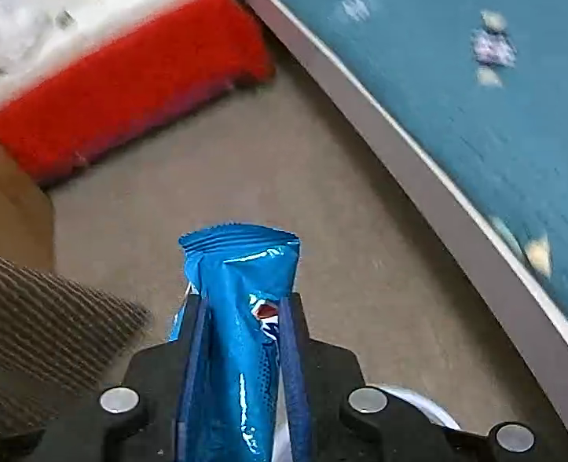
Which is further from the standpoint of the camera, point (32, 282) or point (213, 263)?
point (32, 282)

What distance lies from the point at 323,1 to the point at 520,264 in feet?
1.922

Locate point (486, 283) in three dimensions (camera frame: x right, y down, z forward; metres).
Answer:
(0.236, 0.064, 0.528)

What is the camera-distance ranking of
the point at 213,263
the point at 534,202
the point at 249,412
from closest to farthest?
the point at 249,412 → the point at 213,263 → the point at 534,202

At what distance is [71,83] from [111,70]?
0.115m

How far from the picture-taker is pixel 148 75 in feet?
4.024

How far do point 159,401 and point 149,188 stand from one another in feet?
4.117

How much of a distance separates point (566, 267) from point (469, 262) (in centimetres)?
17.1

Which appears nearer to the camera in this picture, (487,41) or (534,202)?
(534,202)

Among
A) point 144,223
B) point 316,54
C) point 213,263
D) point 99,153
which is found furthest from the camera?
point 99,153

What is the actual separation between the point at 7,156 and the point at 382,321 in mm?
1059

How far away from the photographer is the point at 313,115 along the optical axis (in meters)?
1.266

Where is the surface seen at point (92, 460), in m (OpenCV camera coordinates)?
(-0.027, 0.034, 0.060)

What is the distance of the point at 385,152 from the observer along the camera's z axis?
702 mm

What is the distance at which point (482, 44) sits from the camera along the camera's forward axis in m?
0.605

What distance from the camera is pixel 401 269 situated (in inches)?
36.66

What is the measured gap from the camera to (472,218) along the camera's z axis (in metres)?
0.489

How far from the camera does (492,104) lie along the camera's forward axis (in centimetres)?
53.5

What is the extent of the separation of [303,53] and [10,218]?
0.809 metres

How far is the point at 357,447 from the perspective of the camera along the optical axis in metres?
0.073

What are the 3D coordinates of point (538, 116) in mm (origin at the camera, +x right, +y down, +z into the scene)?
(301, -126, 500)

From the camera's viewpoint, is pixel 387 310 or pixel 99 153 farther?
pixel 99 153

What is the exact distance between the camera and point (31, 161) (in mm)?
1253
